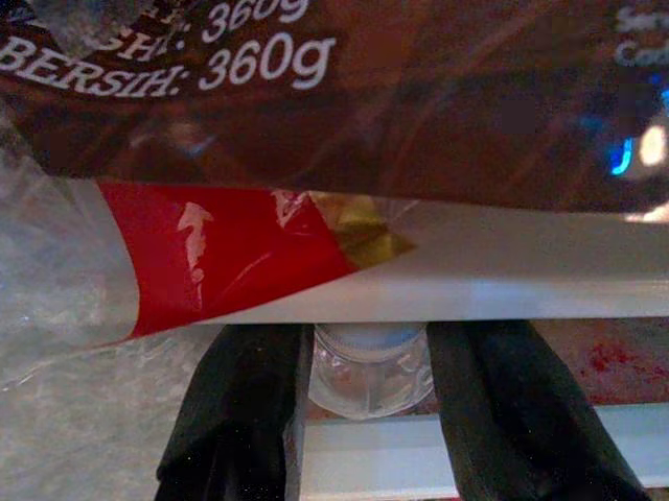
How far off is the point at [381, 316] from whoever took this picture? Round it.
3 in
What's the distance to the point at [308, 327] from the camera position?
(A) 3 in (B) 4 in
A
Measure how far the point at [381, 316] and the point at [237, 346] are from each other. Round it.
1 in
